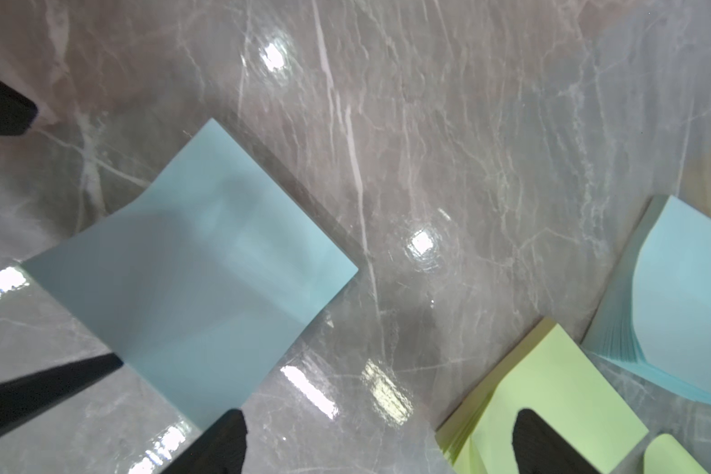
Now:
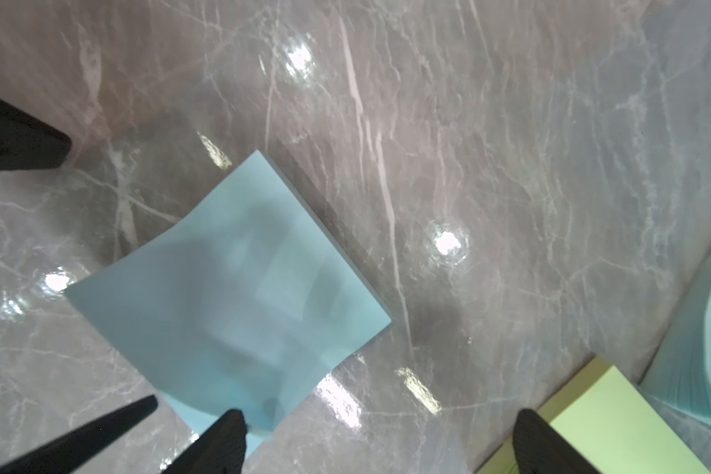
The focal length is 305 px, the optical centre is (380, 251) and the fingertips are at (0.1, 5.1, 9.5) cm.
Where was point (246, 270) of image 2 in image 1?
[216, 237]
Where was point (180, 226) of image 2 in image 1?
[149, 193]
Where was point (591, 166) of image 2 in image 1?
[538, 146]
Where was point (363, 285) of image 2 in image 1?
[333, 249]
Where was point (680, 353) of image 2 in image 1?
[613, 313]
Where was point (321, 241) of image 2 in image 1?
[291, 207]
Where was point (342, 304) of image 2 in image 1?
[312, 267]
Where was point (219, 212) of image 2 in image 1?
[189, 182]
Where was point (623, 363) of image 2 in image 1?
[567, 324]
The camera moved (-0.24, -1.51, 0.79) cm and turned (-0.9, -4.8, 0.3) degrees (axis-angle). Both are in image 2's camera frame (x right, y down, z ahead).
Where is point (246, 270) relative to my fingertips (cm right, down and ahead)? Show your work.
In image 1: (216, 237)
Lens distortion: small
Without the rotation = (216, 237) rotated by (0.9, 4.8, -0.3) degrees = (247, 234)
Shift in y = 234 - 270 = -36 px
Pixels from centre = 234 - 251 = -17 px
Depth = (focal length * move down - pixels from centre * move ahead) / shift = (305 * (-1.51) - (-17) * 0.79) / (-36) = (-460.55 - (-13.43)) / (-36) = -447.12 / (-36) = 12.4 cm
Right of the camera = (x - centre x) * depth / focal length = (246 - 380) * 12.4 / 305 = -5.4 cm
Down from the camera = (y - centre y) * depth / focal length = (270 - 251) * 12.4 / 305 = 0.8 cm
Offset = (right, down, depth) - fingertips = (-5.4, 0.8, 12.4) - (0.1, 5.1, 9.5) = (-5.5, -4.3, 2.9) cm
Between the fingers? no
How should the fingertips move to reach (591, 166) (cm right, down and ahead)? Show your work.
In image 1: (538, 146)
Lens distortion: small
Without the rotation = (538, 146) rotated by (0.9, 4.8, -0.3) degrees = (572, 134)
Shift in y = 134 - 166 = -32 px
Pixels from centre = 134 - 251 = -117 px
Depth = (focal length * move down - pixels from centre * move ahead) / shift = (305 * (-1.51) - (-117) * 0.79) / (-32) = (-460.55 - (-92.43)) / (-32) = -368.12 / (-32) = 11.5 cm
Right of the camera ≈ 8.0 cm
Down from the camera ≈ -3.0 cm
Offset = (right, down, depth) - fingertips = (8.0, -3.0, 11.5) - (0.1, 5.1, 9.5) = (7.9, -8.1, 2.0) cm
Between the fingers? no
